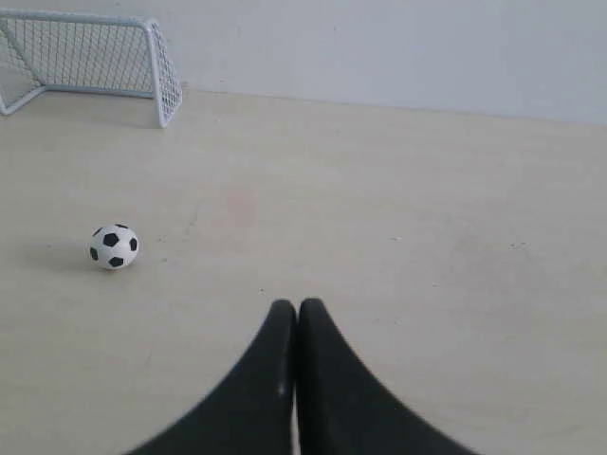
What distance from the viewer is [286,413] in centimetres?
7.0

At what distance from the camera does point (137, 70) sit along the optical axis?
0.645 m

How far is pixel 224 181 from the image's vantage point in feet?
1.612

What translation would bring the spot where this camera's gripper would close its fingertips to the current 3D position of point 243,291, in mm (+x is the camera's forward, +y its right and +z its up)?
(244, -45, -33)

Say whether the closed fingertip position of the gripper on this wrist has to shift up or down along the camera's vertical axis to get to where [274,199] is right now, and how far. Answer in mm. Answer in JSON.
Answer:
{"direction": "up", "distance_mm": 41}

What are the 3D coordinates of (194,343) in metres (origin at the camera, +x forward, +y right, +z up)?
(0.323, -0.074, -0.093)

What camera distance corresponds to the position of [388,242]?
16.58 inches

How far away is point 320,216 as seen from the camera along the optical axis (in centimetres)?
44.8

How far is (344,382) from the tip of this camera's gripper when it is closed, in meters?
0.042

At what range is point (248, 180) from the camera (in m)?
0.495

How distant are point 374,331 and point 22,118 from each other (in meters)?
0.514

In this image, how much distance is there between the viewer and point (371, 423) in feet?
0.218

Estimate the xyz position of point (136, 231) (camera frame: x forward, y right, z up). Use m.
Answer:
(0.417, -0.148, -0.021)

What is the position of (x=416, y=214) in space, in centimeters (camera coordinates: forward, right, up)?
(45.8, 11.2, -0.6)

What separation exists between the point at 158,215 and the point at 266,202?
0.335 feet

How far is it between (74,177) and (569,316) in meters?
0.468

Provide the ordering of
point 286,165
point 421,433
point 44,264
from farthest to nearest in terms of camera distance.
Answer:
point 286,165 > point 44,264 > point 421,433

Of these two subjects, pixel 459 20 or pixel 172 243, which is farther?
pixel 459 20

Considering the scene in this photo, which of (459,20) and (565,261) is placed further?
(459,20)

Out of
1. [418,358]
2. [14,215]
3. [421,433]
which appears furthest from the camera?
[14,215]

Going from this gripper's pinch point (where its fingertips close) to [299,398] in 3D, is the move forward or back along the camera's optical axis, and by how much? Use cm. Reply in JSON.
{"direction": "back", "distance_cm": 2.3}

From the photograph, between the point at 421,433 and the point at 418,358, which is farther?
the point at 418,358

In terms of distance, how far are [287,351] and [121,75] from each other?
0.650 meters

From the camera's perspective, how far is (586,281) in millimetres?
393

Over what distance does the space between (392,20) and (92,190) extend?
0.410m

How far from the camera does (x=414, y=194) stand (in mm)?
486

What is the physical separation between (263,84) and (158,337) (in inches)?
17.22
